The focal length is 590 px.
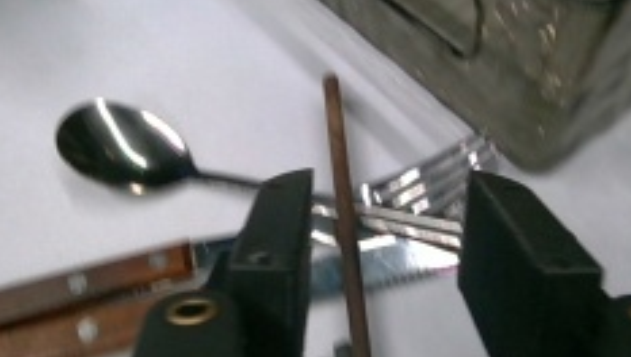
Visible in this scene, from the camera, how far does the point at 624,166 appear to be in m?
0.198

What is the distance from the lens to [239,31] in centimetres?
25.9

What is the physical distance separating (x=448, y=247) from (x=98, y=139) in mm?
131

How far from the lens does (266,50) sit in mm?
251

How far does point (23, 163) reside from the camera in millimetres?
234

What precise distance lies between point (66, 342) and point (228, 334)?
0.134 meters

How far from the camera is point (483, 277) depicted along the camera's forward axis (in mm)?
91

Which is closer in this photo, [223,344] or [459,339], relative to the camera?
[223,344]

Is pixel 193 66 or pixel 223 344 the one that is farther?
pixel 193 66

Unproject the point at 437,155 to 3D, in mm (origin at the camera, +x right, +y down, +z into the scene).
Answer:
(43, -8, 206)

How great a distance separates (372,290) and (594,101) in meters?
0.091

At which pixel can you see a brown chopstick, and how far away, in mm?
(353, 282), 181 mm

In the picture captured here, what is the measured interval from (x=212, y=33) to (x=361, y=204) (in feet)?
0.372

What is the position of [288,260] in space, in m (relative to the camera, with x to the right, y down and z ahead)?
(-0.003, 0.011, 0.075)

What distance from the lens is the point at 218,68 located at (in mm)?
248

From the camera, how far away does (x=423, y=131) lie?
0.711ft

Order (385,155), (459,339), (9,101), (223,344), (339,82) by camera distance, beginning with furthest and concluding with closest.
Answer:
(9,101) > (339,82) > (385,155) > (459,339) > (223,344)

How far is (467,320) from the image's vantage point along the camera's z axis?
0.176 metres
